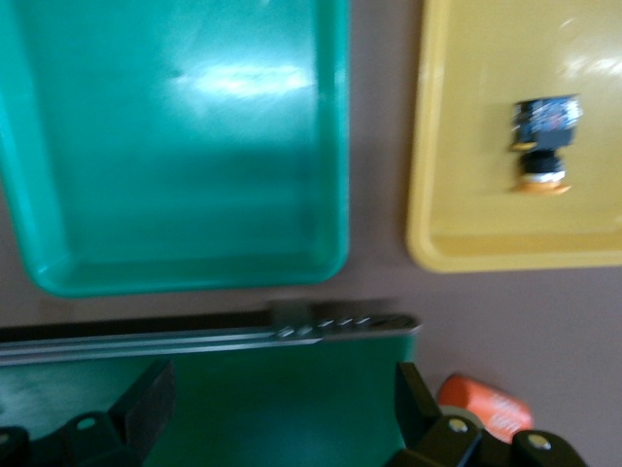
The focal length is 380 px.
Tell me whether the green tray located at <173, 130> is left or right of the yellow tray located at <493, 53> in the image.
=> left
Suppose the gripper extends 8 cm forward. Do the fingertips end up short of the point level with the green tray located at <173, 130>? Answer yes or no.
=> yes
